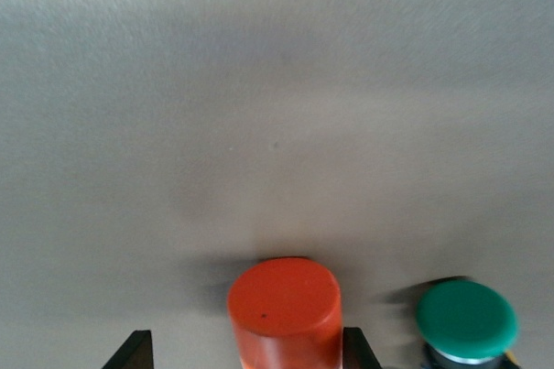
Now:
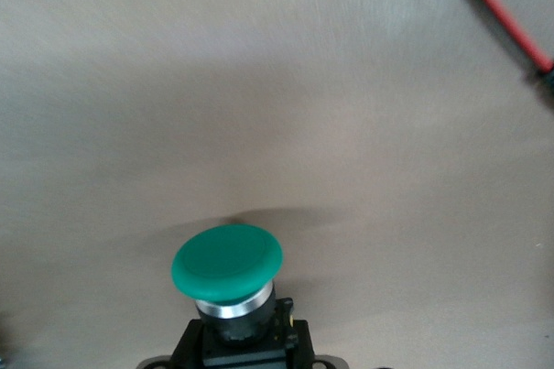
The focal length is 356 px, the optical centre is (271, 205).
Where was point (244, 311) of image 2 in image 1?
moved
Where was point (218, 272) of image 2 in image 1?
moved
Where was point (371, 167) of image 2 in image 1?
out of view
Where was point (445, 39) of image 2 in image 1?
out of view
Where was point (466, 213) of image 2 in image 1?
out of view
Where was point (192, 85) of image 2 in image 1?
out of view
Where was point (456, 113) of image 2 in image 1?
out of view
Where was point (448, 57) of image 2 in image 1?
out of view
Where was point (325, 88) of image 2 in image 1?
out of view
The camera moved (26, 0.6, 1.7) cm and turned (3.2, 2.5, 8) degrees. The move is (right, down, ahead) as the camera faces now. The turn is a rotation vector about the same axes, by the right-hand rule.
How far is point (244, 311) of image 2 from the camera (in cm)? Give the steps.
In image 1: it moved, so can't triangulate
Depth ~ 12.1 cm
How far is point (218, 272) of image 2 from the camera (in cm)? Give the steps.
In image 1: it moved, so can't triangulate
Depth ~ 11.9 cm
